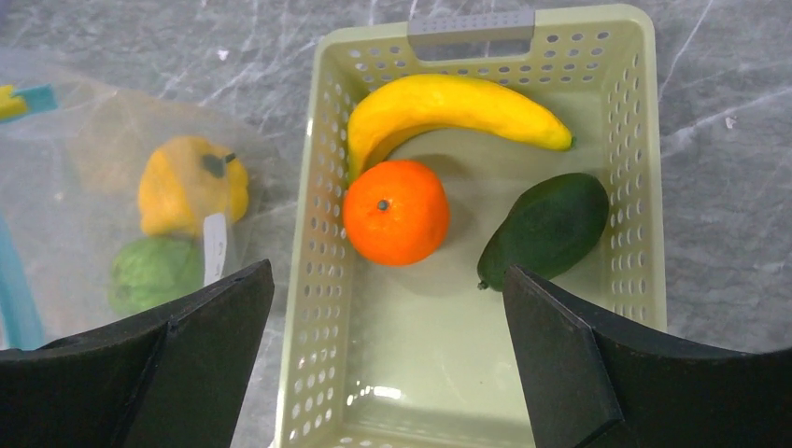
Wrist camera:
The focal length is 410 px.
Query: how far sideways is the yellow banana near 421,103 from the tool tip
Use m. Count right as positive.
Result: 0.017
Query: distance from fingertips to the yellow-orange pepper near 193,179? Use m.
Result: 0.222
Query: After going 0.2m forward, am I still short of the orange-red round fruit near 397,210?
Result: nope
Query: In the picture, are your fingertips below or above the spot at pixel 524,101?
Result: below
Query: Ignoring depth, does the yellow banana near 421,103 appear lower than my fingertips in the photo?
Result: nope
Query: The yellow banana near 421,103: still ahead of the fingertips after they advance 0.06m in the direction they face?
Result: yep
